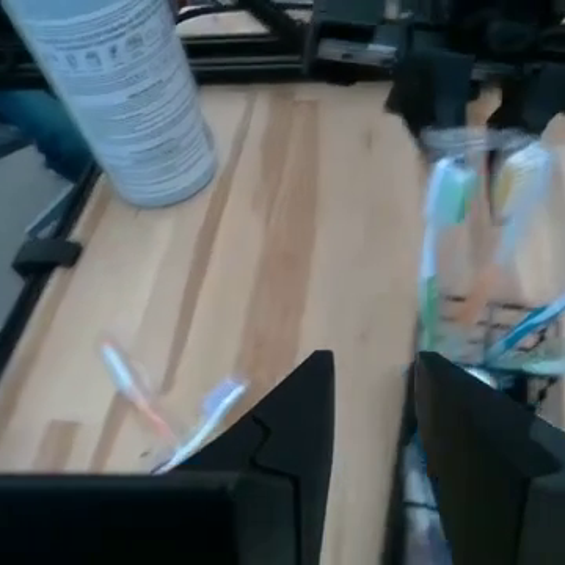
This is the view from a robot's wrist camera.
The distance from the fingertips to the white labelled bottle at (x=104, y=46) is 13.9 inches.
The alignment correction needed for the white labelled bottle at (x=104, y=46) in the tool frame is 6.6 inches to the left and 3.5 inches up.
